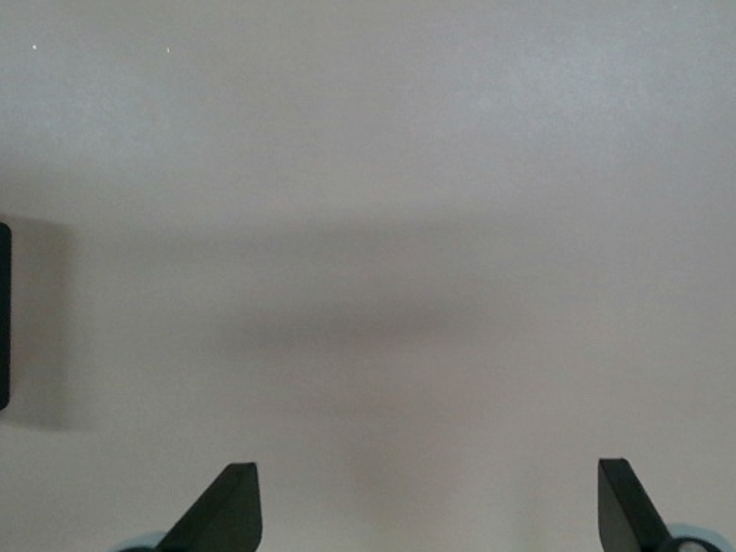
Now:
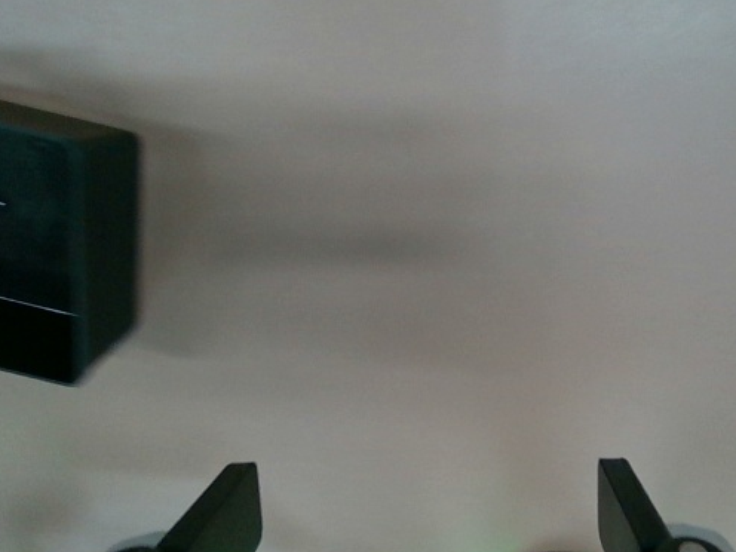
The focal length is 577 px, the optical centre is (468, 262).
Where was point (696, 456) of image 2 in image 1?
[544, 493]
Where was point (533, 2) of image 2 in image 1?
[341, 96]
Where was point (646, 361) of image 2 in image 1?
[482, 403]
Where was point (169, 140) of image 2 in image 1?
[35, 229]
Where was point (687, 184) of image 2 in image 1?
[492, 240]
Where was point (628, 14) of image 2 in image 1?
[420, 101]
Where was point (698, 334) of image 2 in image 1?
[524, 374]
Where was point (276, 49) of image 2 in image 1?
[128, 146]
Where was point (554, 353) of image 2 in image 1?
[398, 403]
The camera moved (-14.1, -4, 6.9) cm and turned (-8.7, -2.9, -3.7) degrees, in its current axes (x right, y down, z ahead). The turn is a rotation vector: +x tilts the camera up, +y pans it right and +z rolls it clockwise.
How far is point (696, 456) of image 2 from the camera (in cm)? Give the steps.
Same point in image 1: (544, 493)
Lens distortion: small
Without the rotation = (544, 493) rotated by (8.7, 2.9, 3.7) degrees = (558, 403)
Shift in x = 558 - 696 = -138 px
Pixels from centre = 558 - 468 = 90 px
Depth = (focal length * move right - pixels from centre * move ahead) / shift = (577 * (-14.1) - 90 * 6.9) / (-138) = (-8135.7 - 621) / (-138) = -8756.7 / (-138) = 63.5 cm
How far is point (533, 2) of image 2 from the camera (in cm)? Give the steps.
Same point in image 1: (341, 96)
Lens distortion: small
Without the rotation = (341, 96) rotated by (8.7, 2.9, 3.7) degrees = (379, -9)
Shift in x = 379 - 533 = -154 px
Pixels from centre = 379 - 468 = -89 px
Depth = (focal length * move right - pixels from centre * move ahead) / shift = (577 * (-14.1) - (-89) * 6.9) / (-154) = (-8135.7 - (-614.1)) / (-154) = -7521.6 / (-154) = 48.8 cm
